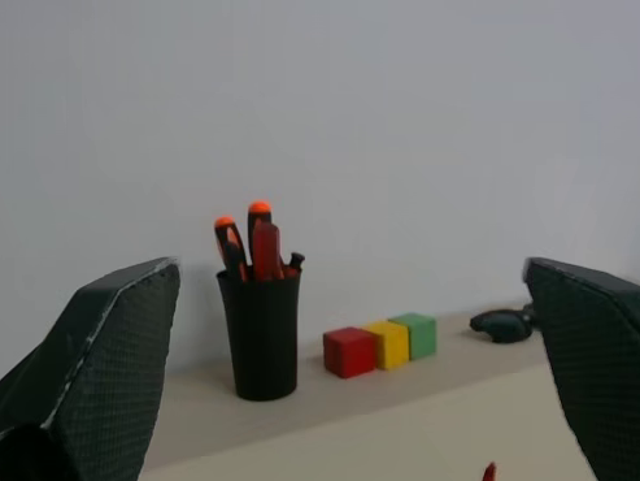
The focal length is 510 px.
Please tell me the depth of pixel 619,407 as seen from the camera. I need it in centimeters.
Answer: Depth: 7.3 cm.
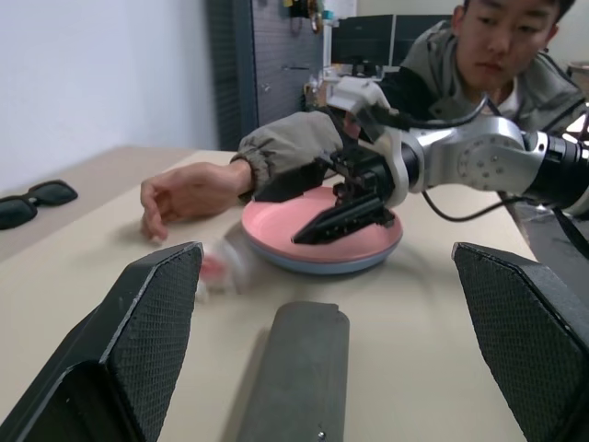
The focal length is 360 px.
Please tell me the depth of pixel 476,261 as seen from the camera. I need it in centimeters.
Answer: Depth: 9.1 cm.
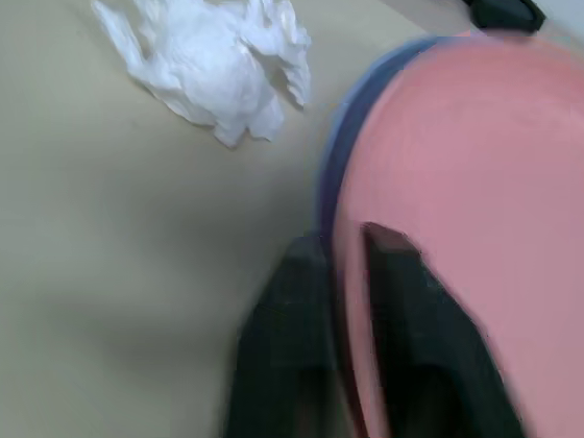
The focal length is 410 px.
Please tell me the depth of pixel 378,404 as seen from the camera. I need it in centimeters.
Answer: Depth: 7.0 cm.
